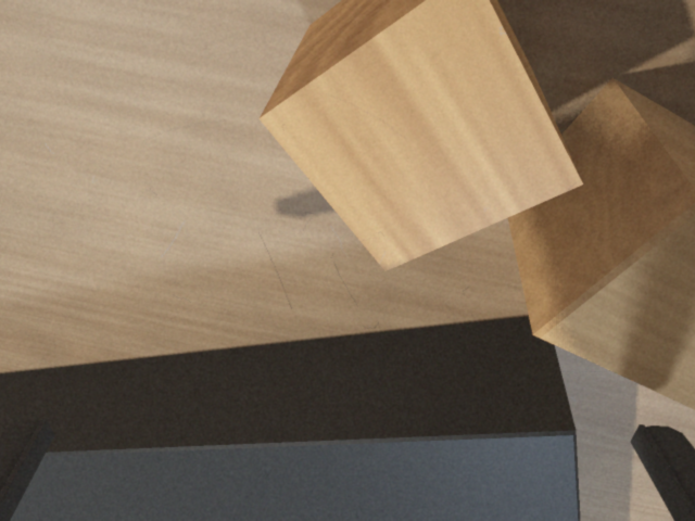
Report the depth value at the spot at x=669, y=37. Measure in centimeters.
10.4 centimeters
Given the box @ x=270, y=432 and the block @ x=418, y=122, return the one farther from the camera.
The box
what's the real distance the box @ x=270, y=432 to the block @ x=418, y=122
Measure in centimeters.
10.7 centimeters
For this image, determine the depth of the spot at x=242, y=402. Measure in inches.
6.3 inches
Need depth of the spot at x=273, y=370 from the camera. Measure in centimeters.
16.6 centimeters
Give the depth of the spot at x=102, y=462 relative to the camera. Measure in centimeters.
16.5 centimeters
